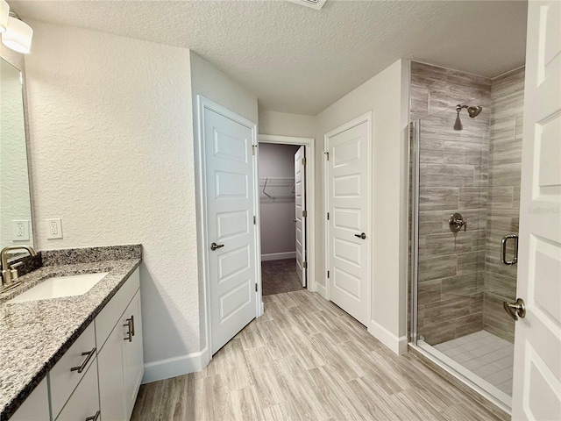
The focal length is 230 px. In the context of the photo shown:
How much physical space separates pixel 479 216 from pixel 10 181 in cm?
352

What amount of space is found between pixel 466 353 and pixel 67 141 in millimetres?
3462

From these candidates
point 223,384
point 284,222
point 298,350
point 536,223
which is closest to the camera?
point 536,223

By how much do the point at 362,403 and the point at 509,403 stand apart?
2.78 ft

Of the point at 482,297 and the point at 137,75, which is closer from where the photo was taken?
the point at 137,75

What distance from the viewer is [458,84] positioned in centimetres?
208

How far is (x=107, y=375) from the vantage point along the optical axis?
1.03 meters

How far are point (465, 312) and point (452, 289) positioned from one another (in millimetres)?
309

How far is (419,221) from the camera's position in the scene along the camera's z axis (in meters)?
1.99

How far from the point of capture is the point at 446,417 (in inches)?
54.8

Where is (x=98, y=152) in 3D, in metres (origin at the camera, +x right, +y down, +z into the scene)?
(-1.21, -0.39, 1.54)

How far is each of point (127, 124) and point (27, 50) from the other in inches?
20.8

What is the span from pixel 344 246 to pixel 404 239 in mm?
803

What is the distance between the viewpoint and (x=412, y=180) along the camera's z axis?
77.2 inches

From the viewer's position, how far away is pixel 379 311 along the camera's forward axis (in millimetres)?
2158

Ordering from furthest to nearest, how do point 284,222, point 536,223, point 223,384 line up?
1. point 284,222
2. point 223,384
3. point 536,223

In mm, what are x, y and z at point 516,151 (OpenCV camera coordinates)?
(2007, -503, 1959)

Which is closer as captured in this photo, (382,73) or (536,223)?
(536,223)

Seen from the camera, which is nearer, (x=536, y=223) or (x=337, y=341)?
(x=536, y=223)

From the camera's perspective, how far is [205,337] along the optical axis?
185 centimetres

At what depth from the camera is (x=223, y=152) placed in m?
2.06

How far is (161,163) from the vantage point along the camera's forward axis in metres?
1.67

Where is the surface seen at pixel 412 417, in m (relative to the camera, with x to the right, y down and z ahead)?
(0.80, 1.25, 1.40)
